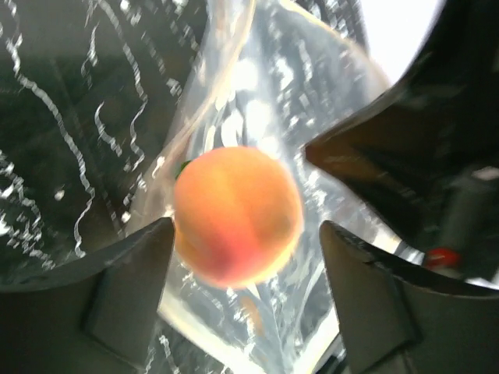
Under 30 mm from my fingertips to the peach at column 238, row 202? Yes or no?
yes
